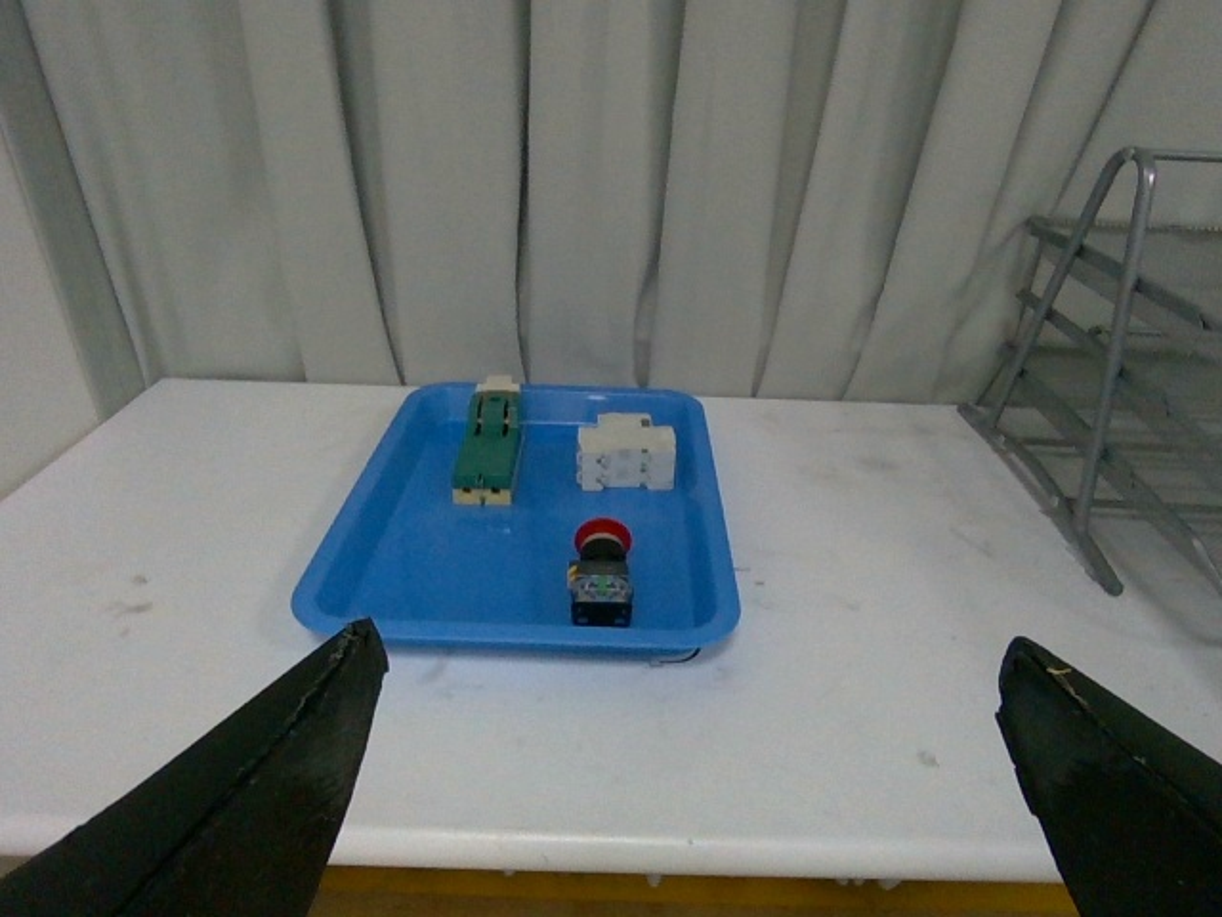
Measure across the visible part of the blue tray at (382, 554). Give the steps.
True size ≈ 26.0 cm
Edge pixels: (343, 508), (725, 528)
Apparent size = sqrt((725 - 343)^2 + (528 - 508)^2) = 383 px
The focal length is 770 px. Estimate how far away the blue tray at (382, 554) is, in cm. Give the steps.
Distance from the camera = focal length * true size / apparent size = 770 * 26.0 / 383 = 52.3 cm
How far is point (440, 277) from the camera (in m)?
0.66
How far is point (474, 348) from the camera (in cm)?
70.5
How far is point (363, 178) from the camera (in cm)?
62.4
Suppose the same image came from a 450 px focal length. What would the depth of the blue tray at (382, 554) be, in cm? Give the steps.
Distance from the camera = focal length * true size / apparent size = 450 * 26.0 / 383 = 30.5 cm
